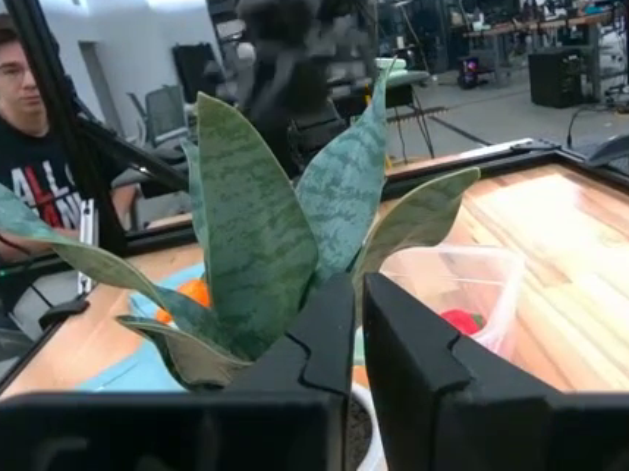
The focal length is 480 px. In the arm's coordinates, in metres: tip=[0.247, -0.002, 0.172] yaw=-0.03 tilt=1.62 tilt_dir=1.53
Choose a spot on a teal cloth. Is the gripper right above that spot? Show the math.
Teal cloth: at (140, 374)
Spot straight below the gripper: below the image
Gap right in the image ~ -0.219 m
Gap up in the image ~ 0.276 m
Image right, in the arm's axes = (cos(yaw), sin(yaw)) = (cos(-0.03), sin(-0.03)) = (1.000, -0.030)
Image up, in the arm's axes = (-sin(yaw), cos(yaw)) = (0.030, 1.000)
Move = gap right * image right + gap up * image up = -0.219 * (1.000, -0.030) + 0.276 * (0.030, 1.000) = (-0.211, 0.283) m
Goal = tip + move = (0.247, -0.002) + (-0.211, 0.283) = (0.036, 0.281) m
Length of the move = sqrt((-0.211)**2 + 0.283**2) = 0.353 m
Lined up (within 0.02 m)? 0.353 >= 0.02, so no
